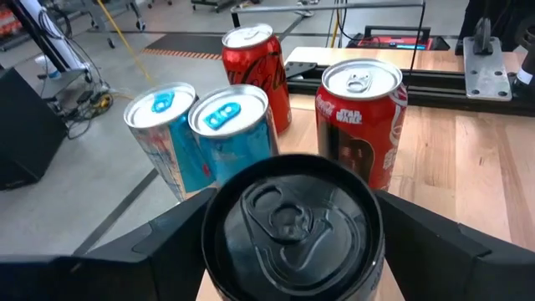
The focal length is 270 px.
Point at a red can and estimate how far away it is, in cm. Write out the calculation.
Location: (361, 95)
Edges: (316, 111), (401, 129)
Apparent size = √((401 - 316)² + (129 - 111)²) = 87 px
Real size ≈ 6.1 cm
Distance = focal length × real size / apparent size = 270 × 6.1 / 87 = 18.9 cm
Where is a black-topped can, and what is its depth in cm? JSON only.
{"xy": [294, 239], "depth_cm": 7.8}
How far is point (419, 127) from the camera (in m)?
0.376
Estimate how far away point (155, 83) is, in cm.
253.8
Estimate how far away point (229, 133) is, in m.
0.155
